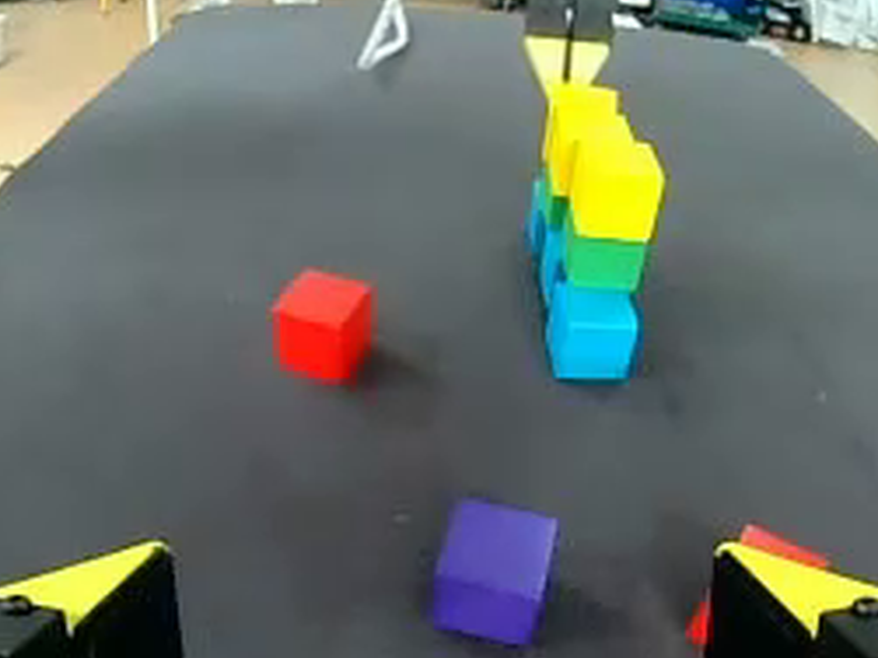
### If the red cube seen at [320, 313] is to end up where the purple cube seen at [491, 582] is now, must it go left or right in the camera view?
right

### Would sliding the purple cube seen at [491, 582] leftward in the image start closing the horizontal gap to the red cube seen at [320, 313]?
yes

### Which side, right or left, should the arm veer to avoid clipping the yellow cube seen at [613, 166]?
left

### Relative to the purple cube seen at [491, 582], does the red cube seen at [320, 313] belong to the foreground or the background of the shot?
the background

